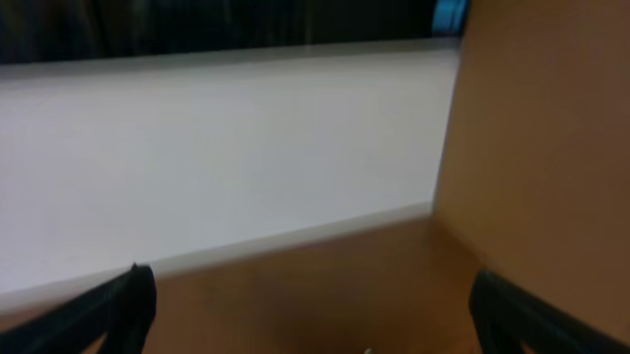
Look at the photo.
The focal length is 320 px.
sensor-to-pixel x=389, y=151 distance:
26.7 inches.
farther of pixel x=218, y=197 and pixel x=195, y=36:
Pixel x=218, y=197.
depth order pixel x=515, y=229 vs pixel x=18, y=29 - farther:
Pixel x=515, y=229.
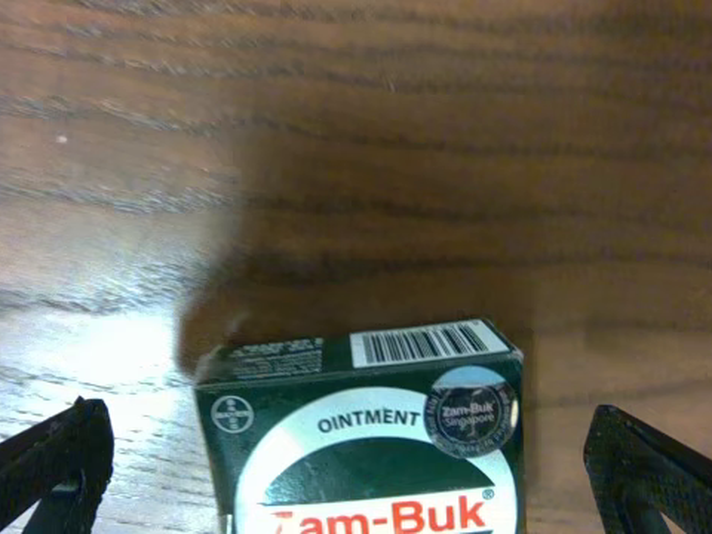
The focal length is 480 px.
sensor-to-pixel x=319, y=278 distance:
4.4 inches.
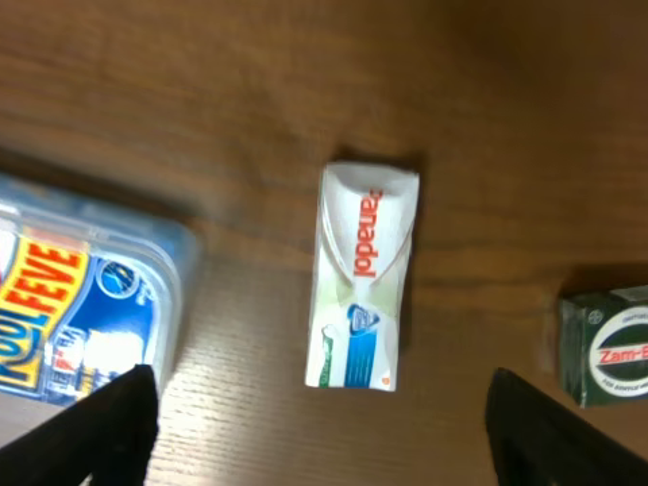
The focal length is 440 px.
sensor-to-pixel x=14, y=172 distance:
9.4 inches.
